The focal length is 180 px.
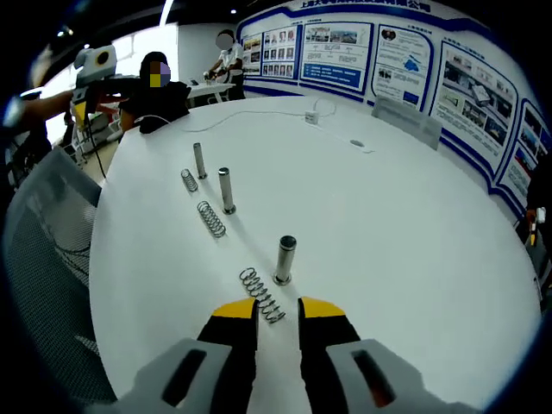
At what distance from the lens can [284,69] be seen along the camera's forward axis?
99.30 inches

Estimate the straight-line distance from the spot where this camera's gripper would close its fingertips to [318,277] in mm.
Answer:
50

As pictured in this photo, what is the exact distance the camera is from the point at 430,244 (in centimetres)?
19.6

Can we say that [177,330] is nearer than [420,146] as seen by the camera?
Yes

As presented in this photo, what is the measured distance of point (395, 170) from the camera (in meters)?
0.345

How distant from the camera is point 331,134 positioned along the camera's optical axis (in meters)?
0.455

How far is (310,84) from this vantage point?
7.532ft

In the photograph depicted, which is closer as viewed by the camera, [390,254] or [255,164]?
[390,254]

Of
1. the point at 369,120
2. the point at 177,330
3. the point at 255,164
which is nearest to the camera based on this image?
the point at 177,330

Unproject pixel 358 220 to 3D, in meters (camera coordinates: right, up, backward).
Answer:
(0.103, -0.009, -0.222)

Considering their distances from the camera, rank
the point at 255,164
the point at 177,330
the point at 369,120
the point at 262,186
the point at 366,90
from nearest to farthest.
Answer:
the point at 177,330
the point at 262,186
the point at 255,164
the point at 369,120
the point at 366,90

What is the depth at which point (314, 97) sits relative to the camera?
39.94 inches

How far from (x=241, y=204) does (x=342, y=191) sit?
0.151 meters

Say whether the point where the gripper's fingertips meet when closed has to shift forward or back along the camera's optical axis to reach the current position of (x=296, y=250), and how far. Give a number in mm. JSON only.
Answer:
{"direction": "forward", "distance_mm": 59}

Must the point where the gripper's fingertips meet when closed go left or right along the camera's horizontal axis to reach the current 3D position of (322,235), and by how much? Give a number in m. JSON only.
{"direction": "right", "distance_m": 0.045}

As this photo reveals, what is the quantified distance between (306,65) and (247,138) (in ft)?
9.228

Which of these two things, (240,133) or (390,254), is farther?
(240,133)

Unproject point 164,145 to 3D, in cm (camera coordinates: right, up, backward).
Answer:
(-29.2, 17.4, -37.3)

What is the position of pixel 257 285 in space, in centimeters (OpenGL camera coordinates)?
(-1.9, -6.4, -15.2)

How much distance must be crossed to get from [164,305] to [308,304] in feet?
0.428

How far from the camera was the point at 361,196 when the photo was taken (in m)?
0.261

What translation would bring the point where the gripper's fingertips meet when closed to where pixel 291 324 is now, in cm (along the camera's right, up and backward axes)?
(0.6, -3.0, -0.4)

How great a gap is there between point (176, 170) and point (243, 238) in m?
0.204

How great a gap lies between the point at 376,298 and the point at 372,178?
8.99 inches

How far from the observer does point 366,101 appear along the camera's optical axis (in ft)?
5.796

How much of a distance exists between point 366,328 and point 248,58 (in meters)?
4.795

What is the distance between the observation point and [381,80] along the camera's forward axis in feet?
4.714
